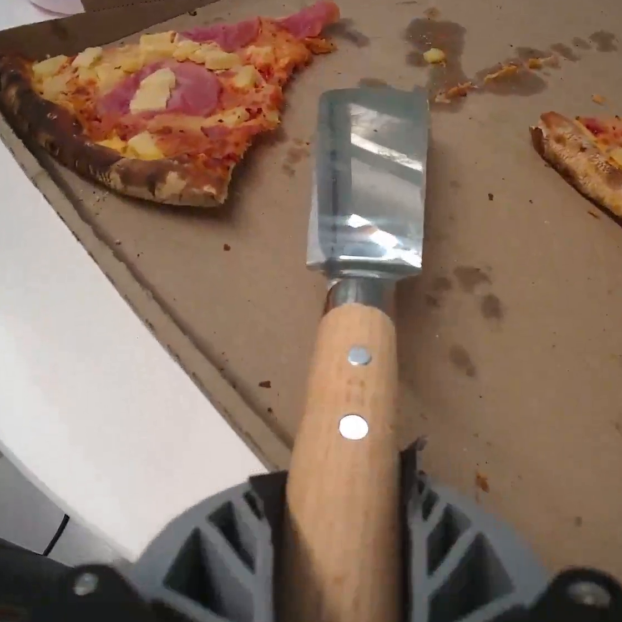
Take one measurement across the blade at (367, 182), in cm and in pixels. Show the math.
Real span ≈ 4.0 cm
Opposite edges: (312, 179), (425, 187)
Span in the image = √((425 − 312)² + (187 − 179)²) = 113 px
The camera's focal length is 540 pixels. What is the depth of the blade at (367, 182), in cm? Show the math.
Depth = focal length × real span / span in the image = 540 × 4.0 / 113 = 19.1 cm
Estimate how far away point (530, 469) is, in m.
0.192
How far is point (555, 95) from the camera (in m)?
0.318
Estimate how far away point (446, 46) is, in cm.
34.2
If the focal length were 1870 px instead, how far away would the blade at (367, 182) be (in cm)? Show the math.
Depth = focal length × real span / span in the image = 1870 × 4.0 / 113 = 66.2 cm
